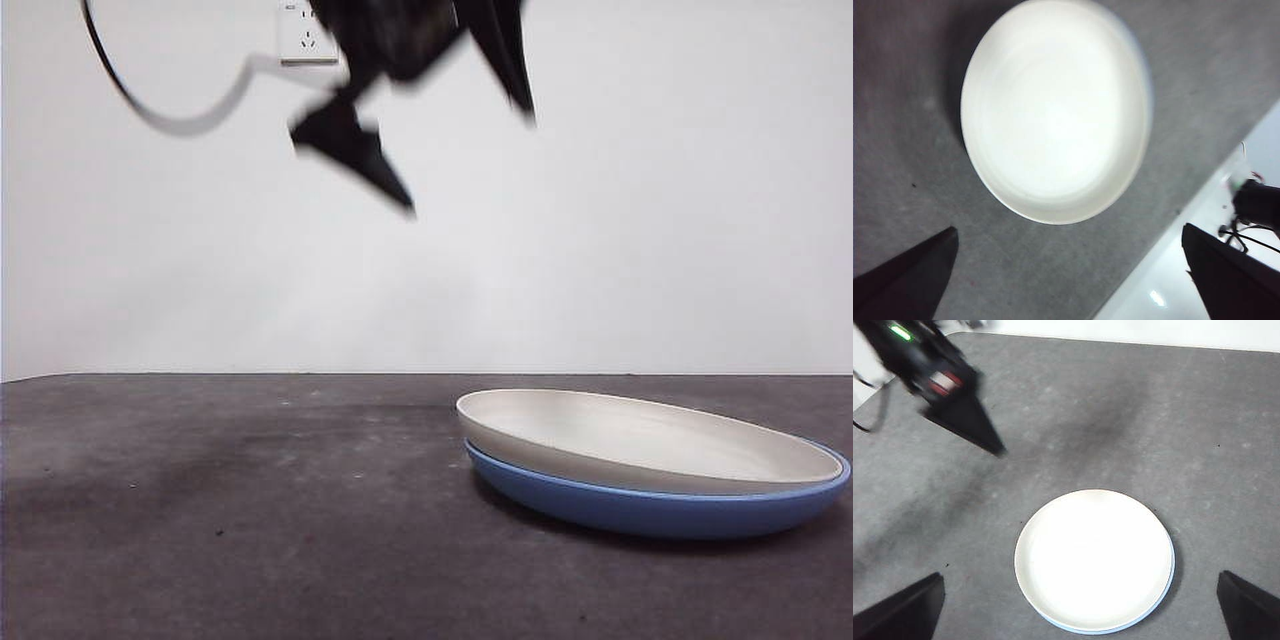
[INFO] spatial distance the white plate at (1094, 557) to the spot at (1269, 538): 0.229 m
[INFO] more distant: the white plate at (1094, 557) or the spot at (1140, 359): The spot at (1140, 359)
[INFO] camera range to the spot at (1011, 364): 0.894 m
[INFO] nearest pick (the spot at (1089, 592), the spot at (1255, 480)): The spot at (1089, 592)
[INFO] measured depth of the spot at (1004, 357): 0.925 m
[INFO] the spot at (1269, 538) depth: 0.476 m
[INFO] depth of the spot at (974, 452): 0.704 m
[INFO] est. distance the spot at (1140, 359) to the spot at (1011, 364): 0.300 m
